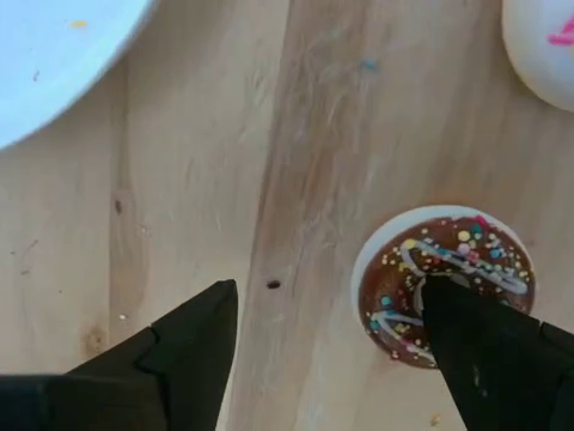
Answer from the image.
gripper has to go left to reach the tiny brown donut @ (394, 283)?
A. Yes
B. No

B.

